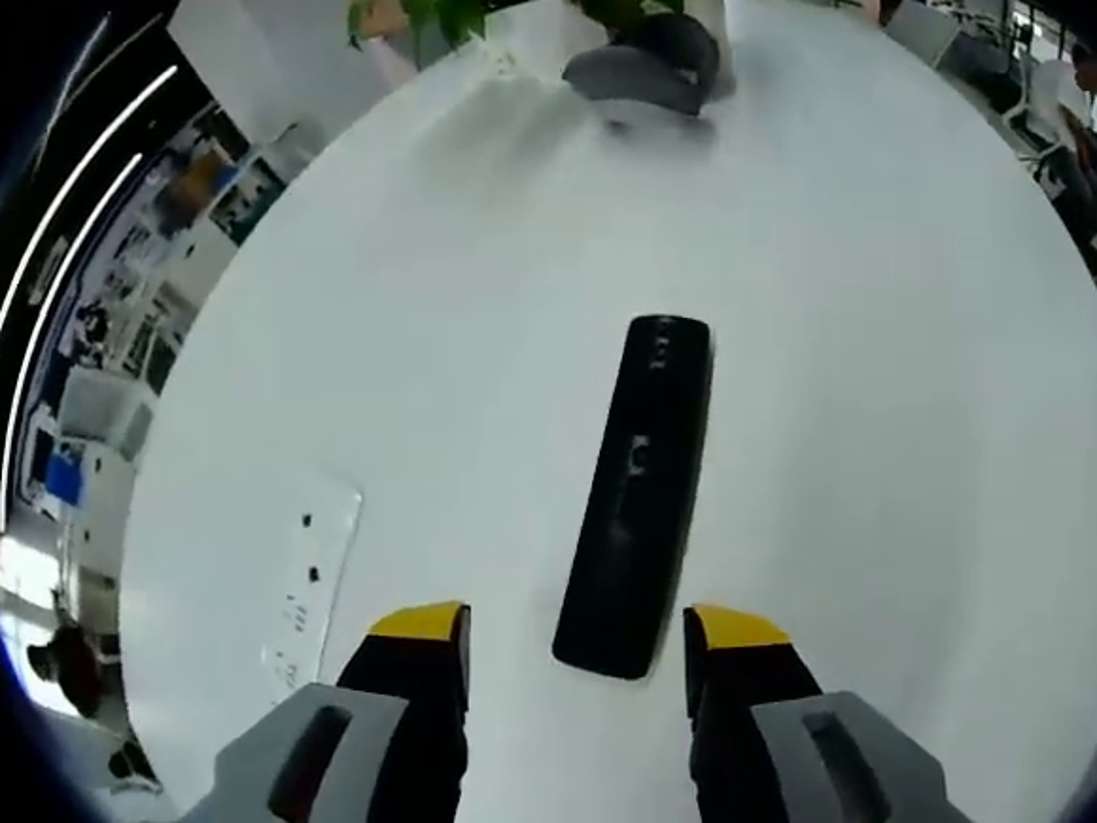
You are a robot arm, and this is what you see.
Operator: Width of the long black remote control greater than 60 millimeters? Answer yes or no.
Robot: No
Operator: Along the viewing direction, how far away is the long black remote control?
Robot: 148 millimeters
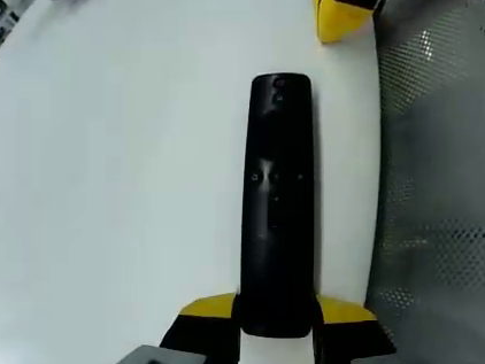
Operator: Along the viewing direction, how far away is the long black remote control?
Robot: 98 millimeters
